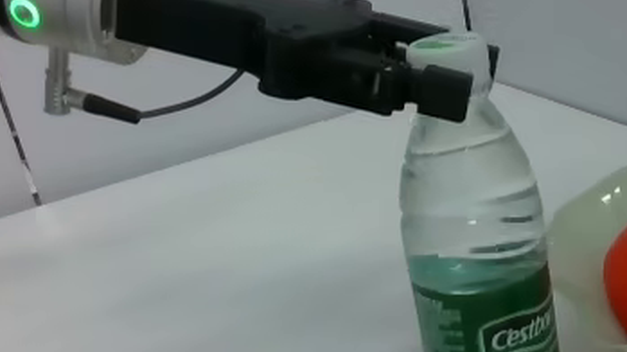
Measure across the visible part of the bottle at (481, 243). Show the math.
Real size: about 5.8 cm
Edge pixels: (406, 253), (545, 236)
Apparent size = sqrt((545 - 406)^2 + (253 - 236)^2) = 140 px
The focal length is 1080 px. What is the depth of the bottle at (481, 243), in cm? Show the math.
Depth = focal length * real size / apparent size = 1080 * 5.8 / 140 = 44.7 cm
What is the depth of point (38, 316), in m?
0.690
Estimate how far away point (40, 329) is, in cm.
67.3
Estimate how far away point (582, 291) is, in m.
0.522
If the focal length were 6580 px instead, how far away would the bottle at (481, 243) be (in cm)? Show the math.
Depth = focal length * real size / apparent size = 6580 * 5.8 / 140 = 272.6 cm
